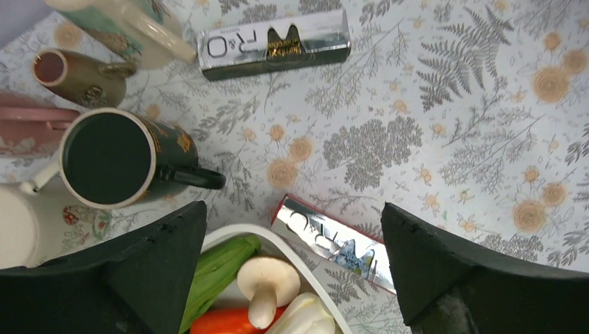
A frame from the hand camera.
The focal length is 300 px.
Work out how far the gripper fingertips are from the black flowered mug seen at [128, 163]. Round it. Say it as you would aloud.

Twenty-two centimetres

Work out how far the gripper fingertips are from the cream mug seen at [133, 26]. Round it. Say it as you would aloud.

Twenty-nine centimetres

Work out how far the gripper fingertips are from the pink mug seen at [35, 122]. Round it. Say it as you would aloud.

Thirty-nine centimetres

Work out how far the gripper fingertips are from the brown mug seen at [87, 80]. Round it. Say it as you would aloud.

Thirty-four centimetres

